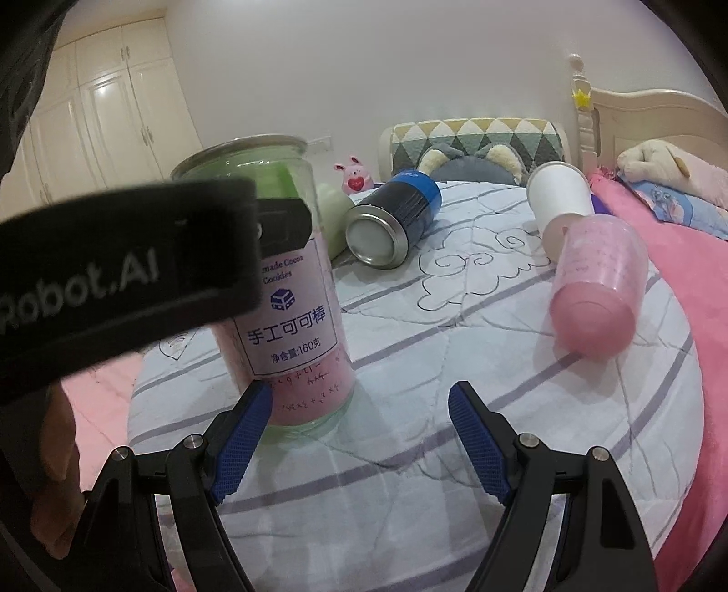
Looking through the camera, the point at (293,375) is about 11.3 centimetres away.
Along the camera's viewing axis, the point at (444,161) is 79.1 centimetres out.
Depth-wise, of the point at (216,433) and the point at (513,306), the nearer is the point at (216,433).
The camera is separated from the point at (346,199) by 25.4 centimetres.
